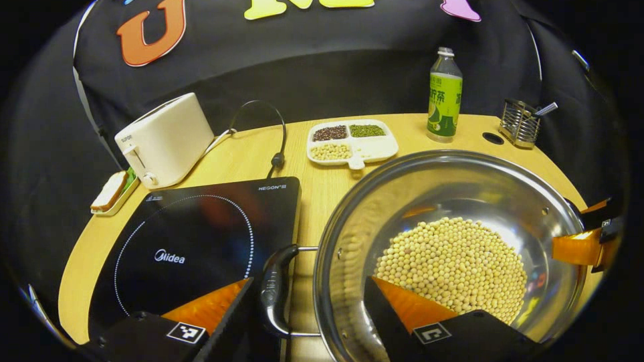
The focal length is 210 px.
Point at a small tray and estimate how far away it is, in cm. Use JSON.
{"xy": [373, 149], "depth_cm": 33.3}
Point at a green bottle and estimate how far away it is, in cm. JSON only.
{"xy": [447, 79], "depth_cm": 26.1}
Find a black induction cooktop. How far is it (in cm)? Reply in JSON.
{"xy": [203, 233], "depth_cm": 19.9}
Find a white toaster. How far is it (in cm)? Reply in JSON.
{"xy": [165, 140], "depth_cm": 31.4}
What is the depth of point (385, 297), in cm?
11.2
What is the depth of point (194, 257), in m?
0.175
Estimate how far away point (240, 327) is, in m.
0.095
